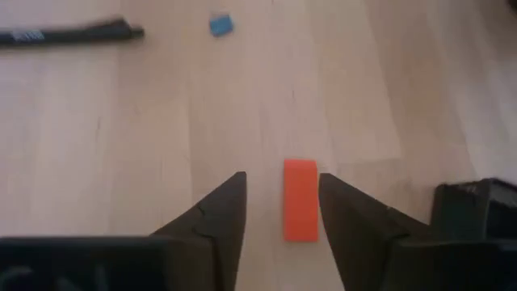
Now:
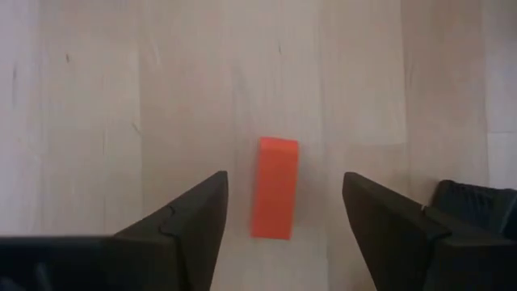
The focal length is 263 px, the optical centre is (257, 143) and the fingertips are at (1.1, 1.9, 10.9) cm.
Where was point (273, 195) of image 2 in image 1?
[300, 204]
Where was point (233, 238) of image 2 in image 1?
[271, 243]
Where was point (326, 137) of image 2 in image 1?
[335, 156]
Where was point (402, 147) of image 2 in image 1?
[398, 160]
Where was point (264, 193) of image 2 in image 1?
[292, 202]
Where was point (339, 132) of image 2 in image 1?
[345, 151]
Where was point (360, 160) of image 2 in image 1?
[365, 172]
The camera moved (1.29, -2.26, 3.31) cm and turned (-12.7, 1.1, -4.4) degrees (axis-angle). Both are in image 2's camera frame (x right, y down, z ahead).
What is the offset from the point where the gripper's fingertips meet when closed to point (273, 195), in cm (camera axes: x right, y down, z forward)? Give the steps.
Same point in image 1: (300, 204)
Lens distortion: small
With the camera's turn undone = (300, 204) rotated by (12.7, -1.1, 4.4) degrees = (291, 147)
Shift in y = 147 - 195 = -48 px
Pixels from centre = 147 - 143 = 4 px
Depth = (focal length · move down - pixels from centre · move ahead) / shift = (263 · (-2.26) - 4 · 3.31) / (-48) = (-594.38 - 13.24) / (-48) = -607.62 / (-48) = 12.7 cm
Right of the camera = (x - centre x) · depth / focal length = (273 - 257) · 12.7 / 263 = 0.8 cm
Down from the camera = (y - centre y) · depth / focal length = (195 - 143) · 12.7 / 263 = 2.5 cm
From the fingertips = (right, down, depth) - fingertips = (0.8, 2.5, 12.7) - (1.1, 1.9, 10.9) = (-0.3, 0.6, 1.8) cm
If I closed now, would that point be between the fingertips? maybe
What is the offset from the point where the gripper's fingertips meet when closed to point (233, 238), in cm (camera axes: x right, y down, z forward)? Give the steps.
Same point in image 1: (271, 243)
Lens distortion: small
With the camera's turn undone = (271, 243) rotated by (12.7, -1.1, 4.4) degrees = (260, 181)
Shift in y = 181 - 238 = -57 px
Pixels from centre = 181 - 143 = 38 px
Depth = (focal length · move down - pixels from centre · move ahead) / shift = (263 · (-2.26) - 38 · 3.31) / (-57) = (-594.38 - 125.78) / (-57) = -720.16 / (-57) = 12.6 cm
Right of the camera = (x - centre x) · depth / focal length = (233 - 257) · 12.6 / 263 = -1.1 cm
Down from the camera = (y - centre y) · depth / focal length = (238 - 143) · 12.6 / 263 = 4.6 cm
From the fingertips = (right, down, depth) - fingertips = (-1.1, 4.6, 12.6) - (1.1, 1.9, 10.9) = (-2.2, 2.7, 1.7) cm
If I closed now, would that point be between the fingertips? no
